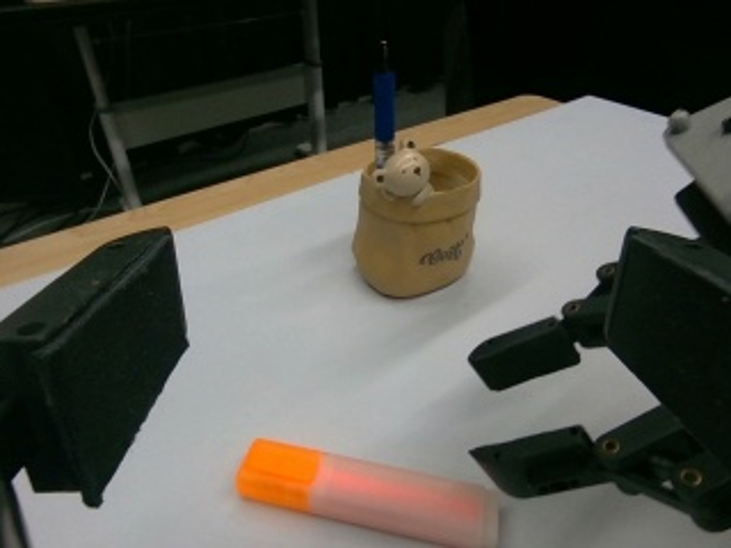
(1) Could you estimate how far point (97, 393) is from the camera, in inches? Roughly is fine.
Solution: 3 inches.
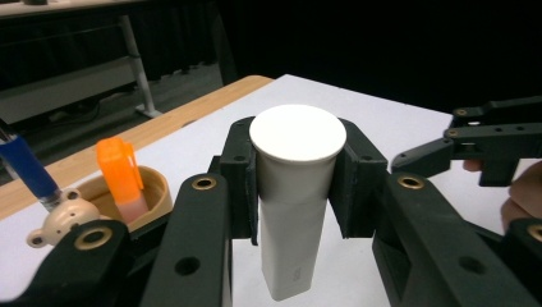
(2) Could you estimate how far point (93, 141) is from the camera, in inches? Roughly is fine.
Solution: 63 inches.
